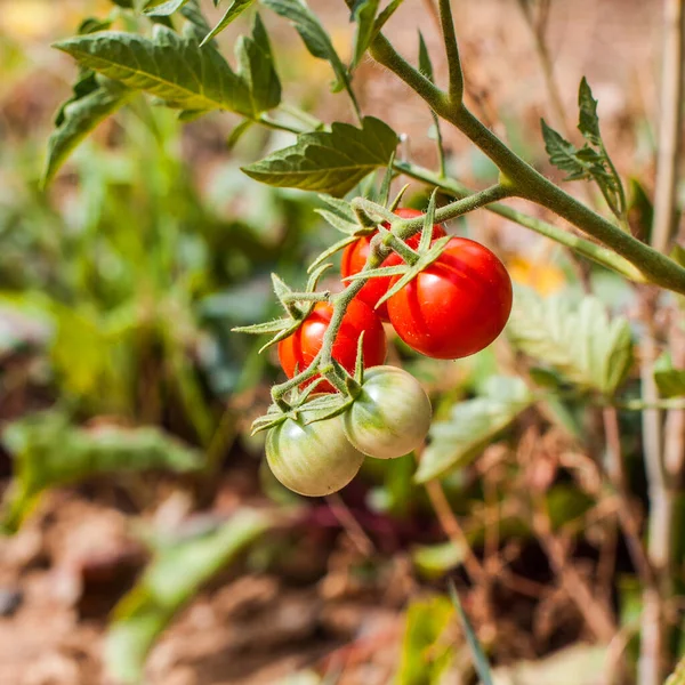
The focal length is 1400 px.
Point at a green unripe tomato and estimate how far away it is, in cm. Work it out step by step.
Pixel: (312, 456)
Edge pixels: (266, 445), (360, 467)
Size in pixels = √((360 - 266)² + (467 - 445)²) = 97 px
Actual size ≈ 2.2 cm
Depth = focal length · actual size / size in pixels = 1400 · 2.2 / 97 = 31.8 cm
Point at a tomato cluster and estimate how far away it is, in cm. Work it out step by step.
Pixel: (387, 392)
Edge pixels: (284, 483), (478, 243)
Size in pixels = √((478 - 284)² + (483 - 243)²) = 309 px
Actual size ≈ 7.1 cm
Depth = focal length · actual size / size in pixels = 1400 · 7.1 / 309 = 32.2 cm
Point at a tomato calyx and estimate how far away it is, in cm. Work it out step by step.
Pixel: (291, 308)
Edge pixels: (259, 348), (331, 265)
Size in pixels = √((331 - 259)² + (348 - 265)²) = 110 px
Actual size ≈ 2.6 cm
Depth = focal length · actual size / size in pixels = 1400 · 2.6 / 110 = 33.1 cm
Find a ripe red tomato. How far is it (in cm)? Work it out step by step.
Pixel: (453, 303)
Edge pixels: (407, 343), (501, 263)
Size in pixels = √((501 - 407)² + (343 - 263)²) = 123 px
Actual size ≈ 2.9 cm
Depth = focal length · actual size / size in pixels = 1400 · 2.9 / 123 = 33.0 cm
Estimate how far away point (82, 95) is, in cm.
38.3
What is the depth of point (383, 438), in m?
0.311
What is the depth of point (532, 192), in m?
0.325
